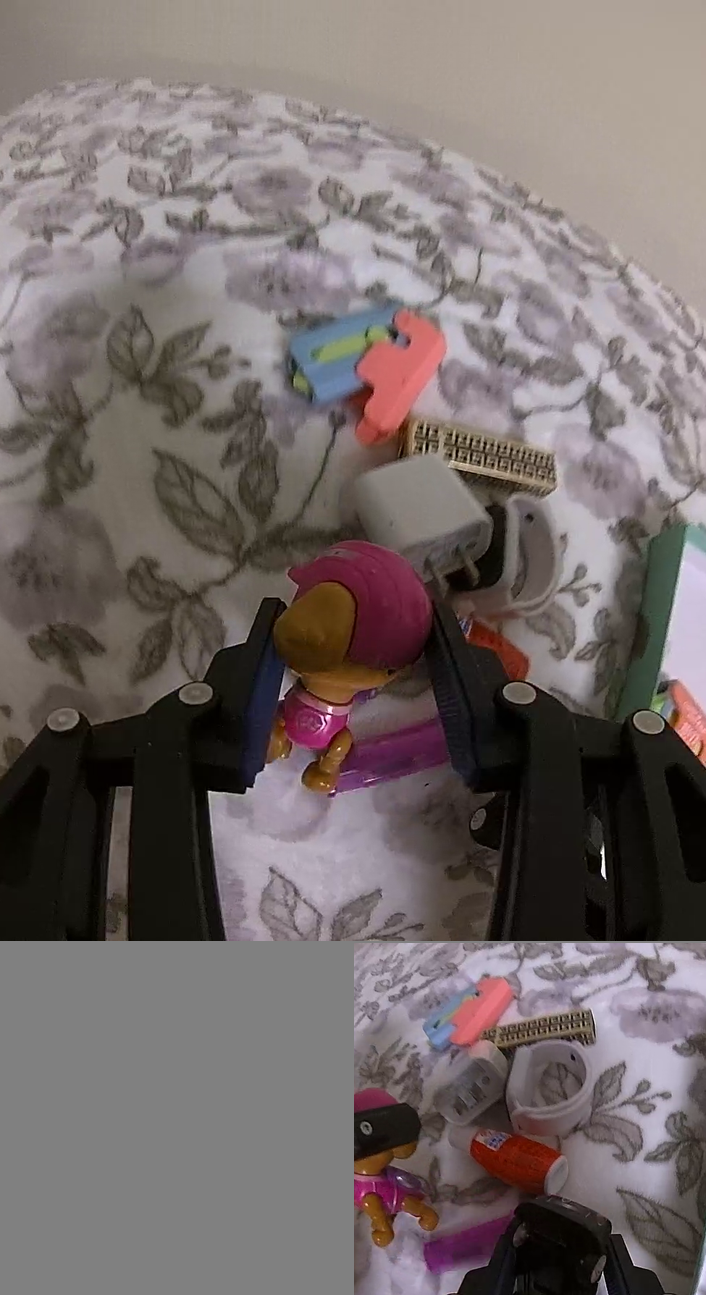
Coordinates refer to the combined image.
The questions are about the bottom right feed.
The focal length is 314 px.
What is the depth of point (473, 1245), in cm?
15.5
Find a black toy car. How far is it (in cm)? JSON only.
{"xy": [559, 1266], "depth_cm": 10.2}
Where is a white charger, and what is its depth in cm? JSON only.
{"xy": [472, 1085], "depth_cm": 16.3}
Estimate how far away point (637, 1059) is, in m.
0.180
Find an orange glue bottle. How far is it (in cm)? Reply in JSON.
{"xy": [518, 1159], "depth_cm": 15.3}
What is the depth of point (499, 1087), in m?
0.167
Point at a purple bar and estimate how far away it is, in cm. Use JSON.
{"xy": [465, 1245], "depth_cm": 15.6}
